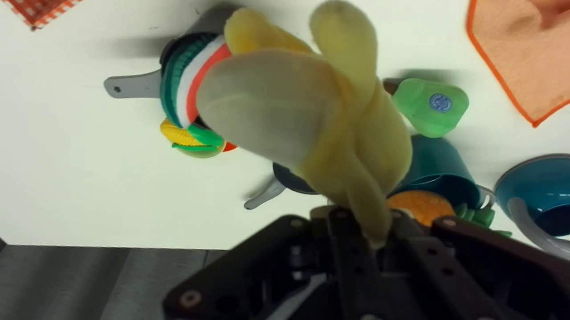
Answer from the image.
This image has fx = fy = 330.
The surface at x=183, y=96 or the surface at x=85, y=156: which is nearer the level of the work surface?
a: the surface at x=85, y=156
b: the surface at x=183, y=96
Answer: a
